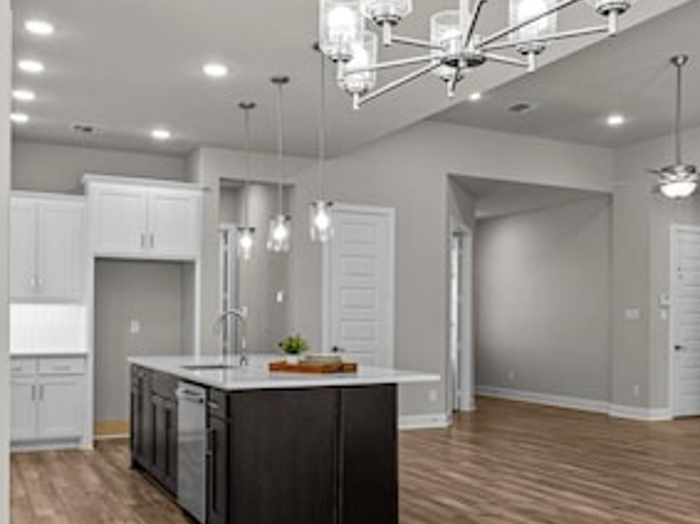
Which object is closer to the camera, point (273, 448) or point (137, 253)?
point (273, 448)

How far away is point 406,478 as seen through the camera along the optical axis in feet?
18.9

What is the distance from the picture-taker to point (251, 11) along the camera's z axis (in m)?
4.65

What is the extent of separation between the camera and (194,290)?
7.89m

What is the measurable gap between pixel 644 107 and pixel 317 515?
18.8 feet

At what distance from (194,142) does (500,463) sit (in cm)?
424

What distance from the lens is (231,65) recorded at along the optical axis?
5.58 meters

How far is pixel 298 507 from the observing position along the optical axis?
13.0ft

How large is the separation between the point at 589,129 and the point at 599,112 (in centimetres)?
77

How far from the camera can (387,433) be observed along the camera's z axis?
13.8 ft

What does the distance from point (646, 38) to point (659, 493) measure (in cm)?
330

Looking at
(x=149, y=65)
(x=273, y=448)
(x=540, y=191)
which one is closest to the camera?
(x=273, y=448)

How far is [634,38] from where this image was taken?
6.01 m

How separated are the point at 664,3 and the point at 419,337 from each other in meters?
4.88

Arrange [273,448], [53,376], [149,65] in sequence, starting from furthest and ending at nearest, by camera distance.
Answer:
[53,376]
[149,65]
[273,448]

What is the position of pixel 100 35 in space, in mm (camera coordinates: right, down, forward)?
(-1545, -1382, 5097)

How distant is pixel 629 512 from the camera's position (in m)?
4.69

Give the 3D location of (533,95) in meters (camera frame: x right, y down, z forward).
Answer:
(1.70, -1.52, 7.50)

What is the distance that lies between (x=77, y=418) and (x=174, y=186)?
7.81ft

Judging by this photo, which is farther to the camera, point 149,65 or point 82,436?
point 82,436

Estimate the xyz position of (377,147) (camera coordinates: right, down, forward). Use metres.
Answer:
(0.29, -1.19, 8.58)

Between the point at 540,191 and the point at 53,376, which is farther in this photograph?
the point at 540,191

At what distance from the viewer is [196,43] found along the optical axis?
5.18 metres
